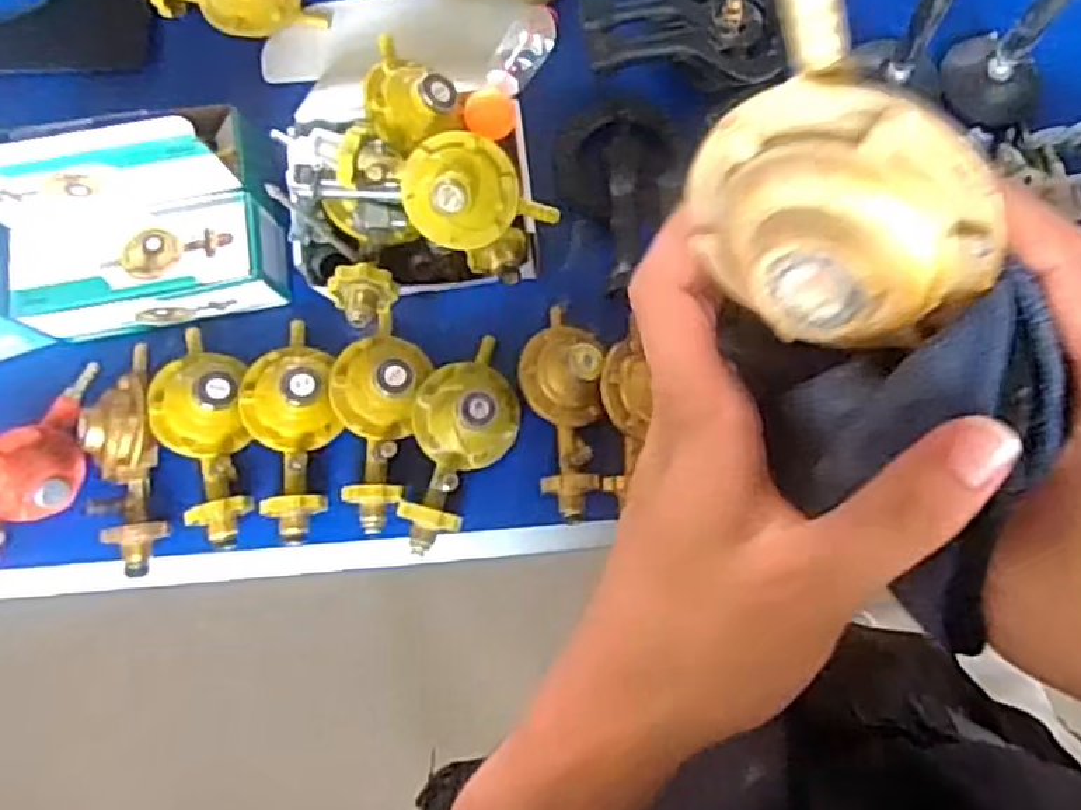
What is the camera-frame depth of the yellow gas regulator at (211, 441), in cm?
67.6
